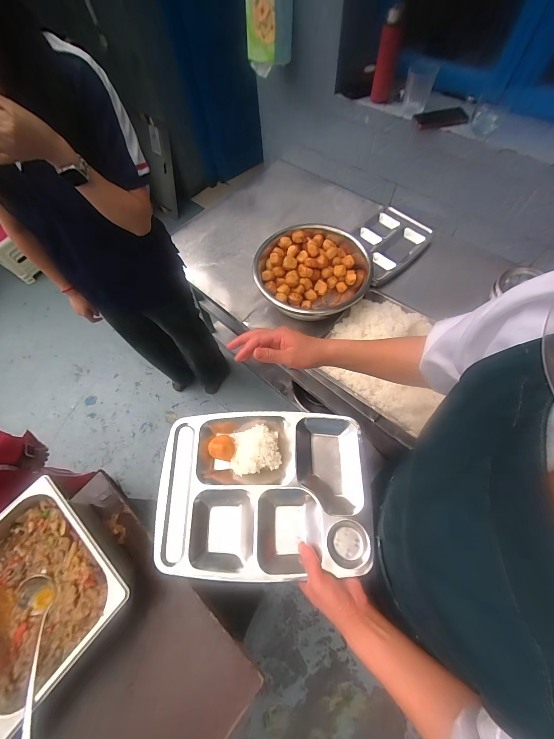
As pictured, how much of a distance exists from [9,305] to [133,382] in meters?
1.248

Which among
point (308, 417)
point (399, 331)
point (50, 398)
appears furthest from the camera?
point (50, 398)

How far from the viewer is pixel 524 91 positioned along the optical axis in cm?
83.1

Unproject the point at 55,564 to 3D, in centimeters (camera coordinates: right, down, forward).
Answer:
(-46.0, 40.6, 58.6)

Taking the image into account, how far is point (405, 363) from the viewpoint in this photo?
450 millimetres

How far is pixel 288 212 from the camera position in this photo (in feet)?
4.092

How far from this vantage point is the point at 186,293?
103.8 cm

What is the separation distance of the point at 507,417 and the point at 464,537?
3.88 inches

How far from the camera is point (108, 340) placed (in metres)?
1.782

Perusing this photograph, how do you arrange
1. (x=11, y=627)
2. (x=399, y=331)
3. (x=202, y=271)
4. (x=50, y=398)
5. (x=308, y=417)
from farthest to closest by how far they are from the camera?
(x=50, y=398), (x=202, y=271), (x=399, y=331), (x=11, y=627), (x=308, y=417)

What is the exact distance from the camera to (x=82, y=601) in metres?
0.533

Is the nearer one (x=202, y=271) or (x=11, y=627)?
(x=11, y=627)

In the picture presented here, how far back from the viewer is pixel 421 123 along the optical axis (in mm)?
896

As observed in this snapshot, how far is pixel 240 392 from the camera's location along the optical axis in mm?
1575

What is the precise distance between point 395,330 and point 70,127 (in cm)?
90.4

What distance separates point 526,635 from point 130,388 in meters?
1.802

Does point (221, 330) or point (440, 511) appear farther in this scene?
point (221, 330)

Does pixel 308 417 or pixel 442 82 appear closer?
pixel 308 417

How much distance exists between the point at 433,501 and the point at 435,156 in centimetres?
116.4

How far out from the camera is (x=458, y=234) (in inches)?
40.83

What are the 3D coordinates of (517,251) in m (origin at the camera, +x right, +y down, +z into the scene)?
(0.822, -0.403, 0.964)

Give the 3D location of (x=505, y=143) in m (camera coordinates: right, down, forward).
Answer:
(0.694, -0.687, 0.858)

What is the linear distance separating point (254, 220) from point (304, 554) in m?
1.203
